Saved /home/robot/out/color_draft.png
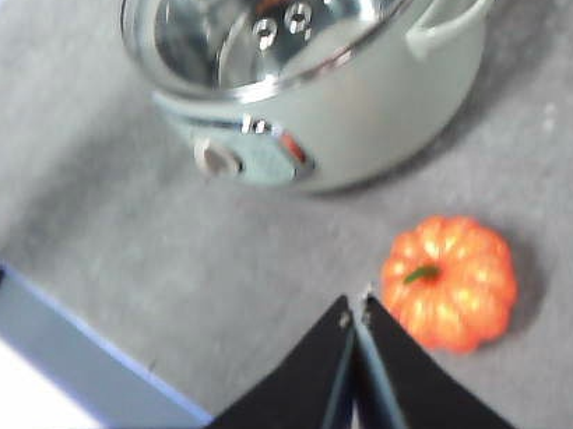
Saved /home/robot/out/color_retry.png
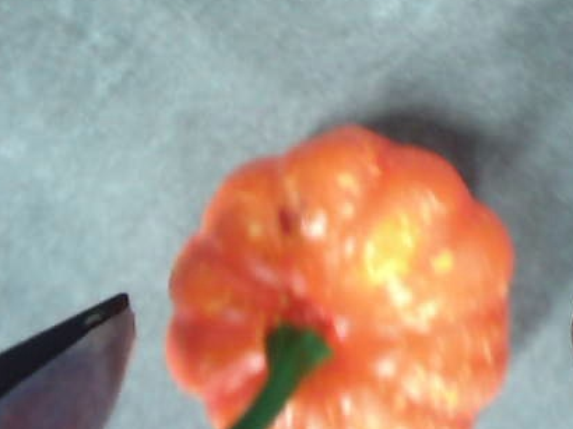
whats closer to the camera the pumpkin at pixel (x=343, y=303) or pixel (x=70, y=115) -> pumpkin at pixel (x=343, y=303)
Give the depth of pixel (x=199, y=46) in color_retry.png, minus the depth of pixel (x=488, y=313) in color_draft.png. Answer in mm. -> -161
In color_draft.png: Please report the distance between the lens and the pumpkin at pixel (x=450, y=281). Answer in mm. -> 355
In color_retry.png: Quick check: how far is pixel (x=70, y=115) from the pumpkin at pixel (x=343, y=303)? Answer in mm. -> 110
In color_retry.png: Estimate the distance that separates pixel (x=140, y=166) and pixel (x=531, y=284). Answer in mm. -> 119
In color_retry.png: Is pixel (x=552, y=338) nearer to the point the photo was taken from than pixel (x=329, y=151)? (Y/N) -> N
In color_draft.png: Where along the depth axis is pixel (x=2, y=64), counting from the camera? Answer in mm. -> 782
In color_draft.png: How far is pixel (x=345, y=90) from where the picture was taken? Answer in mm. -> 372
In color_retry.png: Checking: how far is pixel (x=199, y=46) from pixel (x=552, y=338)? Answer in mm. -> 131
